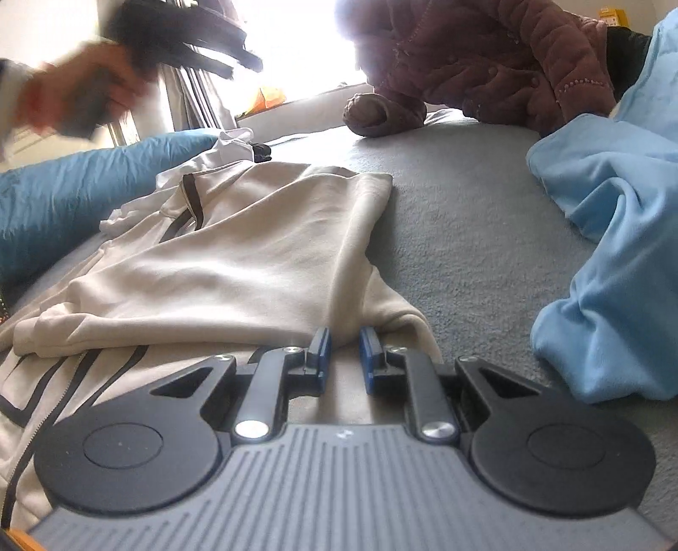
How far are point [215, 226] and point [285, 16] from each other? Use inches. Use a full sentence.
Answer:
Point [285, 16] lies at a distance from point [215, 226] of about 79in.
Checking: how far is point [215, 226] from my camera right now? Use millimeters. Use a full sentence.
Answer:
From the lens, point [215, 226] is about 267mm away.
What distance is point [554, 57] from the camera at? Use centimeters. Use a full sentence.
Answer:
Point [554, 57] has a depth from the camera of 36cm.
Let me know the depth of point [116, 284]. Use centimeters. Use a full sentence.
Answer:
The range from the camera to point [116, 284] is 24cm.
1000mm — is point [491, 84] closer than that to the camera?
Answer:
yes
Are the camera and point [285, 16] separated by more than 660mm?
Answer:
yes
